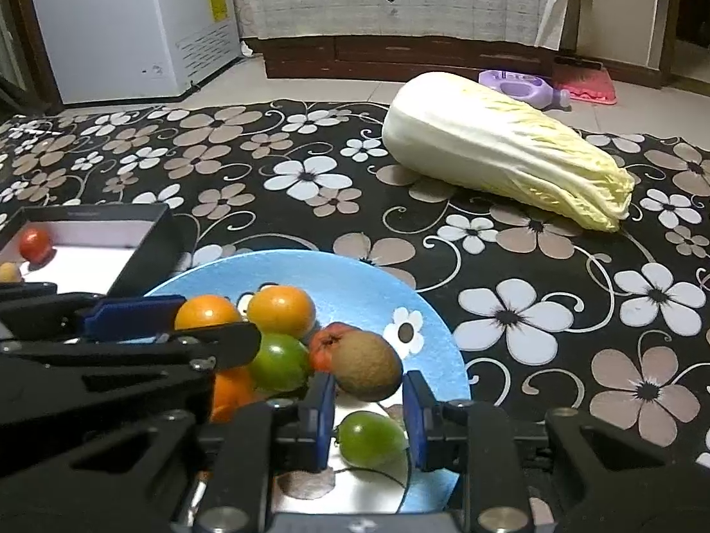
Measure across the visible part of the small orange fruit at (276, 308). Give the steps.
Actual span: about 3.8 cm
Endpoints: (249, 303), (315, 316)
Span in pixels = sqrt((315 - 249)^2 + (316 - 303)^2) = 67 px
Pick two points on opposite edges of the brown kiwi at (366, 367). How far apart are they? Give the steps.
Actual span: about 2.0 cm
Endpoints: (353, 395), (381, 337)
Span in pixels = sqrt((381 - 353)^2 + (395 - 337)^2) = 64 px
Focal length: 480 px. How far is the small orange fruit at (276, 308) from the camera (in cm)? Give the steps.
Distance from the camera = focal length * actual span / span in pixels = 480 * 3.8 / 67 = 27.2 cm
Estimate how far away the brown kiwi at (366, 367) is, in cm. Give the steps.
Distance from the camera = focal length * actual span / span in pixels = 480 * 2.0 / 64 = 15.0 cm
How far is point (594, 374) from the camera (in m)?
0.245
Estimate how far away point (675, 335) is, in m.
0.256
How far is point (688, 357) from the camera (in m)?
0.243
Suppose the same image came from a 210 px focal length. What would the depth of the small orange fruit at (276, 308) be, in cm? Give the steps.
Distance from the camera = focal length * actual span / span in pixels = 210 * 3.8 / 67 = 11.9 cm
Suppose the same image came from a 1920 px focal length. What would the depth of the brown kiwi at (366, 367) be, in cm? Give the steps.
Distance from the camera = focal length * actual span / span in pixels = 1920 * 2.0 / 64 = 60.0 cm
